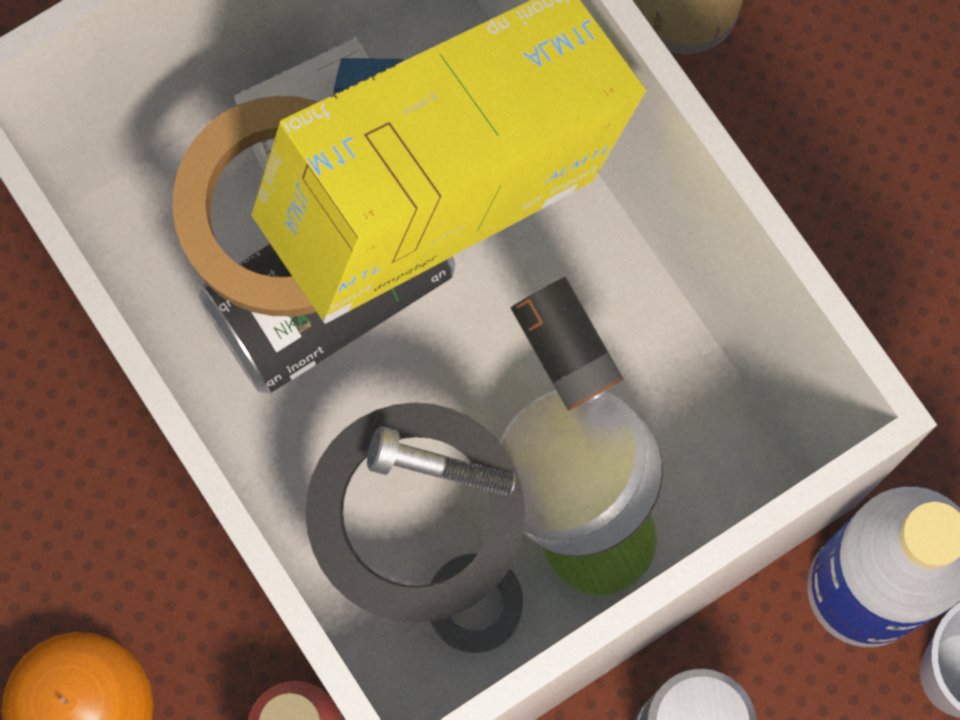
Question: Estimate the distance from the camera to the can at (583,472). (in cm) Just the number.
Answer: 115.5

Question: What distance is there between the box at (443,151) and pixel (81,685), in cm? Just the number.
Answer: 34.7

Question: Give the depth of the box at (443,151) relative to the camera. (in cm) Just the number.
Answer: 102.9

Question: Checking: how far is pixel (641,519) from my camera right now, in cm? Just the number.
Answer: 116.0

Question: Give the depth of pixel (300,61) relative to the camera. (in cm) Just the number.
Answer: 130.3

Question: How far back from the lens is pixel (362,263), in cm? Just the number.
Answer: 103.6

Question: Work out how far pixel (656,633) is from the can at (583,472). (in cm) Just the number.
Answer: 10.1

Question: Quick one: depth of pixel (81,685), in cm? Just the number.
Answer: 115.8

